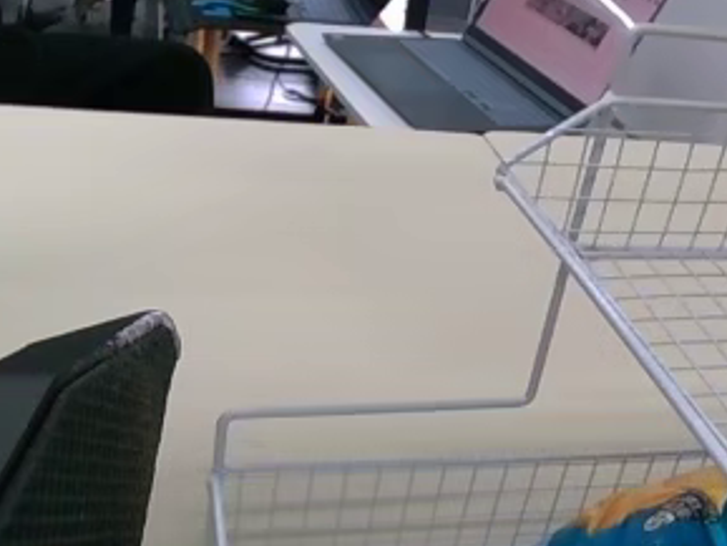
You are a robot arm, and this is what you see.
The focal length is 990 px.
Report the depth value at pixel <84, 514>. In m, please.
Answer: 0.079
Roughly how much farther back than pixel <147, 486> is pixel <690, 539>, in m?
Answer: 0.167
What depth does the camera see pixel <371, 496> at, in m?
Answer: 0.410
